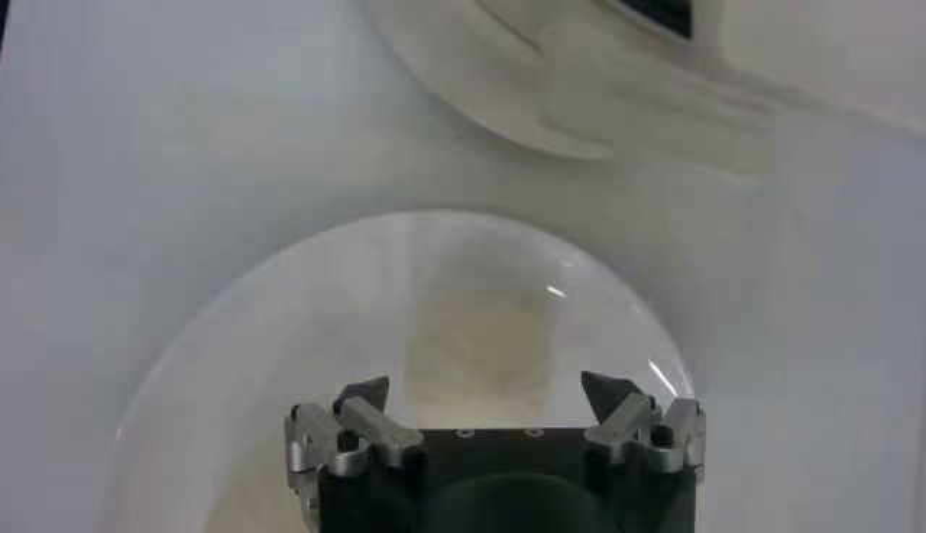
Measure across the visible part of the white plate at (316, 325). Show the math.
Actual span ≈ 24.2 cm
Edges: (128, 417), (621, 282)
Apparent span = √((621 − 128)² + (417 − 282)²) = 511 px
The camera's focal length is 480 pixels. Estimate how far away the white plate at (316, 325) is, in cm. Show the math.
Depth = focal length × actual span ÷ apparent span = 480 × 24.2 ÷ 511 = 22.7 cm
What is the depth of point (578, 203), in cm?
28.3
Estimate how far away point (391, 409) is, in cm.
25.1
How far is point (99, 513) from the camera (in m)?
0.205
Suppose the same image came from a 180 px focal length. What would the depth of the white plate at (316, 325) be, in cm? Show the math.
Depth = focal length × actual span ÷ apparent span = 180 × 24.2 ÷ 511 = 8.5 cm
